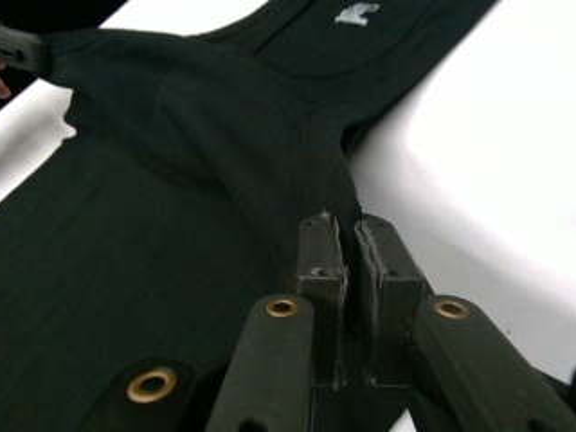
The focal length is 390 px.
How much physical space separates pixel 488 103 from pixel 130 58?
0.840 ft

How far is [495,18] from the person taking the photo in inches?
8.86

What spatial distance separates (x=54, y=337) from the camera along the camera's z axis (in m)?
0.233

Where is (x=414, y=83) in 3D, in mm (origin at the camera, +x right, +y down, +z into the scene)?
(73, -76, 222)

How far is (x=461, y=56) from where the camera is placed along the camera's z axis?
0.721 feet

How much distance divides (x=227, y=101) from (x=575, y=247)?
0.639 feet

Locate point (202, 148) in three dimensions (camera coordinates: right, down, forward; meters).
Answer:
(-0.051, -0.041, 0.237)

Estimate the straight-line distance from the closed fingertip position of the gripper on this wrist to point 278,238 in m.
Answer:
0.080

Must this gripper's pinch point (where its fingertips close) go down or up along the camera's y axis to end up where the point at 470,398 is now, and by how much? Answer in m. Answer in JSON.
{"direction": "down", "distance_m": 0.018}

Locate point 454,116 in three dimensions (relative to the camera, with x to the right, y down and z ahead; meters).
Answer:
(0.086, -0.052, 0.199)

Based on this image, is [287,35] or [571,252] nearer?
[571,252]

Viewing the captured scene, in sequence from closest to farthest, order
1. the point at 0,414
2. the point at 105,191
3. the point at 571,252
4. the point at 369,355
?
1. the point at 369,355
2. the point at 571,252
3. the point at 0,414
4. the point at 105,191

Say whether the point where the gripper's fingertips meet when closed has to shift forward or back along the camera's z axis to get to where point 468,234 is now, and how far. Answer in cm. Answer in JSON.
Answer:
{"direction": "forward", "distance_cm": 4.9}

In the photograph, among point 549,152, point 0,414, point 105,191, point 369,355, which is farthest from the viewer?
point 105,191

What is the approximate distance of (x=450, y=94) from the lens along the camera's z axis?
20.8 cm

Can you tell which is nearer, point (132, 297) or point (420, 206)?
point (420, 206)

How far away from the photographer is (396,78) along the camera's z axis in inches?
8.93

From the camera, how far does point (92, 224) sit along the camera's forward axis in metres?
0.279

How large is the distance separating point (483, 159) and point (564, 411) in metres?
0.151

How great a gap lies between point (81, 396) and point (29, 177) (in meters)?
0.238

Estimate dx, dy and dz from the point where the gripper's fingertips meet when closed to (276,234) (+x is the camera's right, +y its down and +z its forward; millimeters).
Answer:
(-19, 3, 79)

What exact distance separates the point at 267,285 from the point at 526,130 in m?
0.141

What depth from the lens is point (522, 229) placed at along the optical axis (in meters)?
0.152

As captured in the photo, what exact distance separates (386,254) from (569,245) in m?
0.102

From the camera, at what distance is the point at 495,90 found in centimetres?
19.6

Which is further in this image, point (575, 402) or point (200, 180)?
point (200, 180)

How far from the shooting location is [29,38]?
1.059 feet
